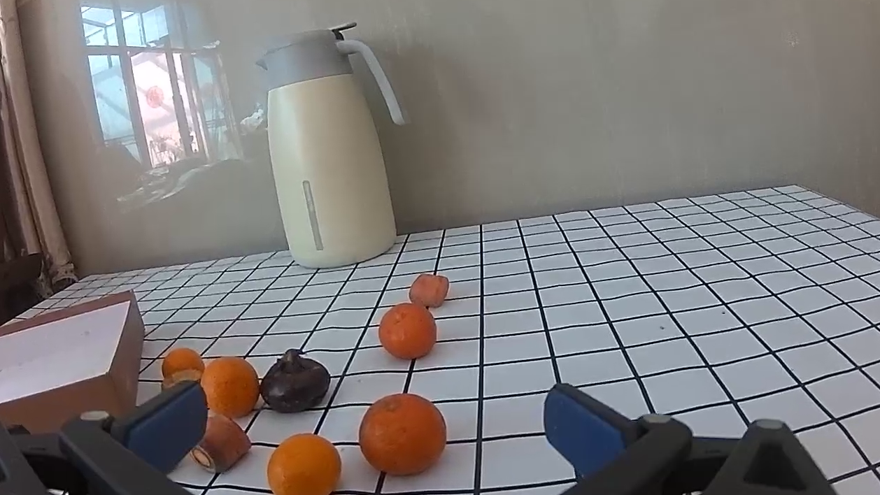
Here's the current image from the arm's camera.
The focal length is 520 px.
Which one is more in the foreground, the cream thermos jug or the dark wrinkled fruit? Format: JSON
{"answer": "dark wrinkled fruit"}
Edge to edge, how wide is the dark wrinkled fruit in centimeters? Format: JSON
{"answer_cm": 3.7}
Depth of the box from the viewer in centimeters? Format: JSON
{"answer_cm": 42.8}
